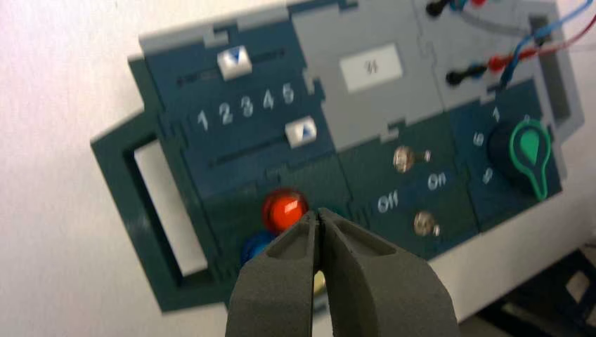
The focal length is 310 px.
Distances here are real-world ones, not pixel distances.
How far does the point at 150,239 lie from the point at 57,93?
159mm

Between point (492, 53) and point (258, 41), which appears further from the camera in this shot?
point (492, 53)

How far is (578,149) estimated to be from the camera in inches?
15.87

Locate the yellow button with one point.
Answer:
[319, 281]

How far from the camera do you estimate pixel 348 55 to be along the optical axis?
0.227m

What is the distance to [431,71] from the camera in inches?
9.67

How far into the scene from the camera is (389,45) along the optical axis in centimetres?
23.6

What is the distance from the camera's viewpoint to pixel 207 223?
20.3cm

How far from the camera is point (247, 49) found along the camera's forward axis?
208 mm

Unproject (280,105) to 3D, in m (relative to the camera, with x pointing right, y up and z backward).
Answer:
(-0.012, 0.045, -0.214)

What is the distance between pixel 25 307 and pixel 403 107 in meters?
0.347

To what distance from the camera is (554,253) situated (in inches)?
15.69

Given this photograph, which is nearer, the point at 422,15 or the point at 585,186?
the point at 422,15

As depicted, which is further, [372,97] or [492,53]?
[492,53]

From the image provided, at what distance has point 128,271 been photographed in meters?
0.270

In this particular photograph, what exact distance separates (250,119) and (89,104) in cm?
15.2

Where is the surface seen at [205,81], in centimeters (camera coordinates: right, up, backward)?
(-6.1, 5.8, -20.1)

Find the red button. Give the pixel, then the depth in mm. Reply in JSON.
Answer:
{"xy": [284, 209], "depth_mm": 207}

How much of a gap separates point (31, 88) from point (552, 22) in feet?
1.501
